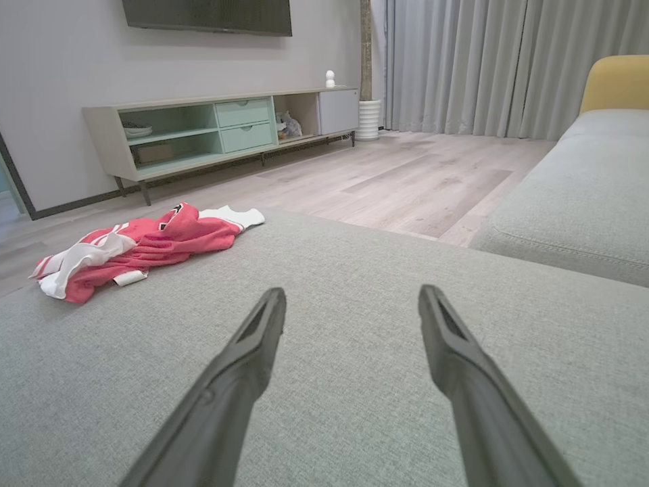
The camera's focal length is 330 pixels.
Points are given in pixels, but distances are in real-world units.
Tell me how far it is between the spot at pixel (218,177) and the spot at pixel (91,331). 2.18 metres
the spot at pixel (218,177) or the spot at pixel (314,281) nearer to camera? the spot at pixel (314,281)
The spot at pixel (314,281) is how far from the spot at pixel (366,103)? 3.24 metres
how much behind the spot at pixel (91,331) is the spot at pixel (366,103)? 2.94 metres
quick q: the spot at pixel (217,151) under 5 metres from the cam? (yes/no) yes
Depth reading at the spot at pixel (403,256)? 0.38 metres
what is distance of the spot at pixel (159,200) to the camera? 1.97 metres
